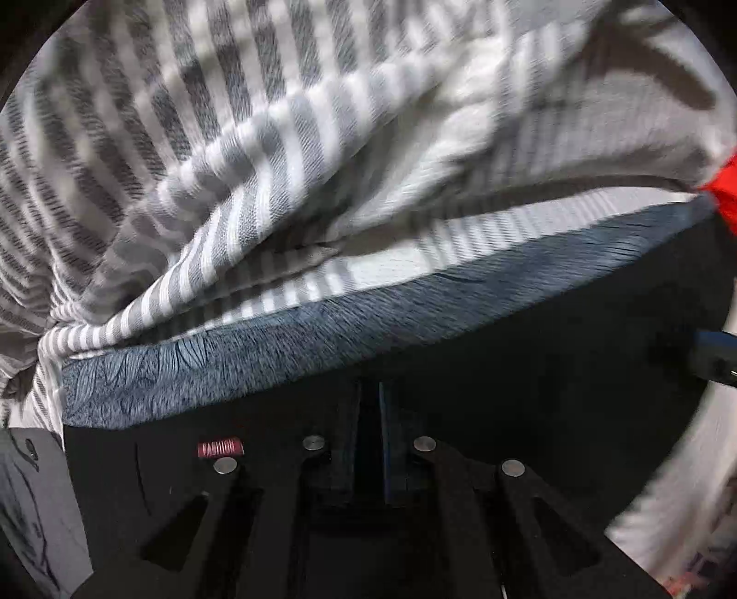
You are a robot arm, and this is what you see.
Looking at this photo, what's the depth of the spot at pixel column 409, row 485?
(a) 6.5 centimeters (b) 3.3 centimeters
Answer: a
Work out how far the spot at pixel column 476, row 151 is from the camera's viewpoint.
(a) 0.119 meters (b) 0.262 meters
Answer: a
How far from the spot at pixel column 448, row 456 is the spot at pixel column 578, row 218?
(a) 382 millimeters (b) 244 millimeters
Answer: b
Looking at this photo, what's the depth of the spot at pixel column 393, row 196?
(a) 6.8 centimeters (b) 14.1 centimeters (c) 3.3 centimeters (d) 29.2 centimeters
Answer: b
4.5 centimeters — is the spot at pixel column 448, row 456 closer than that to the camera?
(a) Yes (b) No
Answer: b
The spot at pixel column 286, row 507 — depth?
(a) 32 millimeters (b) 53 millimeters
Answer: b
